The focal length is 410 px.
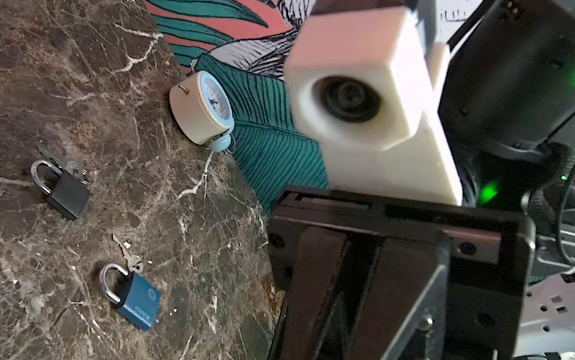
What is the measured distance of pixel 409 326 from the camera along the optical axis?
0.13m

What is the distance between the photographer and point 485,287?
154 millimetres

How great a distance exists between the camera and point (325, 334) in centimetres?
13.7

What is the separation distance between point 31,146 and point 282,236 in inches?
10.44

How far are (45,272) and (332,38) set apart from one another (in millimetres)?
282

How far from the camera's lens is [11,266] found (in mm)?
271

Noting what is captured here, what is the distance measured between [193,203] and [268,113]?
0.862ft

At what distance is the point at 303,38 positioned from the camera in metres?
0.12

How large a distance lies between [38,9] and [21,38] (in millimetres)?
52

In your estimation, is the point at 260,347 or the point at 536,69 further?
the point at 260,347

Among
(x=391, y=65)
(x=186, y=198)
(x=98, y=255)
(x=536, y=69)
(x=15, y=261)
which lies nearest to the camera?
(x=391, y=65)

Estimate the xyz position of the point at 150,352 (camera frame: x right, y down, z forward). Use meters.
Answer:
(-0.123, 0.144, 0.352)

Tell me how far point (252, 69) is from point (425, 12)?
60.4 centimetres

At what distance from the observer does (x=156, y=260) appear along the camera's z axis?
40.8cm

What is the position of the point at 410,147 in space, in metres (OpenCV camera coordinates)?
(0.040, -0.010, 0.141)

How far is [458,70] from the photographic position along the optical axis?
20.3 cm

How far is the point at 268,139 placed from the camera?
2.421 ft

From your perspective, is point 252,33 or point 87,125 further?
point 252,33

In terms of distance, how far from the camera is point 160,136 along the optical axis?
20.08 inches

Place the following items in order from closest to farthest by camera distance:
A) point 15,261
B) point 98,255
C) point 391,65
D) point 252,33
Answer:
point 391,65
point 15,261
point 98,255
point 252,33

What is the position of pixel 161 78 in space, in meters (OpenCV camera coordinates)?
(-0.178, -0.130, 0.570)

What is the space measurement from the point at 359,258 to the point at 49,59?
0.37m
